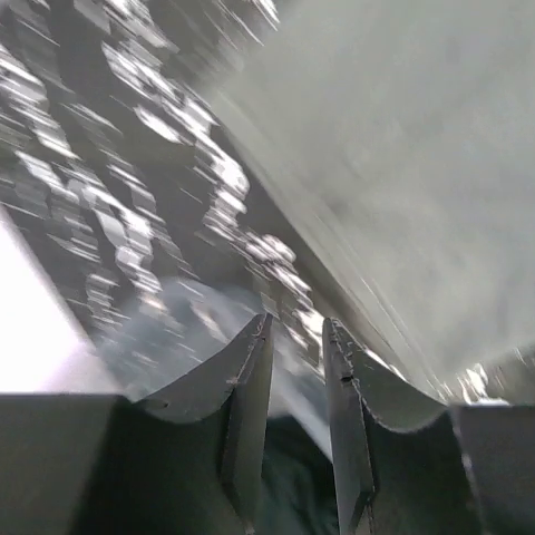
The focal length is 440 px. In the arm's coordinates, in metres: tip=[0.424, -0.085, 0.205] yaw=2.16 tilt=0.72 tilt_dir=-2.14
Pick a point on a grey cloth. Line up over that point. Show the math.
Grey cloth: at (457, 167)
Where the gripper would land: (382, 248)
Gap right in the image ≈ 0.047 m
Gap up in the image ≈ 0.058 m
Image right, in the arm's axes = (cos(yaw), sin(yaw)) = (cos(2.16), sin(2.16)) = (-0.556, 0.831)
Image up, in the arm's axes = (-sin(yaw), cos(yaw)) = (-0.831, -0.556)
Move = gap right × image right + gap up × image up = 0.047 × (-0.556, 0.831) + 0.058 × (-0.831, -0.556) = (-0.074, 0.007) m
Goal = tip + move = (0.424, -0.085) + (-0.074, 0.007) = (0.350, -0.078) m
Distance to move = √((-0.074)² + 0.007²) = 0.074 m
Lined up before the move (within 0.02 m)? 0.074 ≥ 0.02, so no
